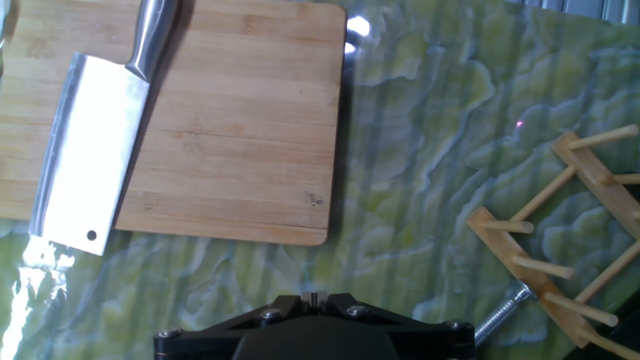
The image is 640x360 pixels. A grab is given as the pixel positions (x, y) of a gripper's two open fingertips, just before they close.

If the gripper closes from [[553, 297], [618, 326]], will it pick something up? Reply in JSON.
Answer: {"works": true}

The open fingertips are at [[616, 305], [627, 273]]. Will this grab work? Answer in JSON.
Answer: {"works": false, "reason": "misses"}

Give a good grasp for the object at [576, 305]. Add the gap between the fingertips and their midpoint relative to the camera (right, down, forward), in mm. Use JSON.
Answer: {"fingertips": [[578, 325], [588, 293]], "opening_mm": 27, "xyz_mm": [214, 110, 373]}

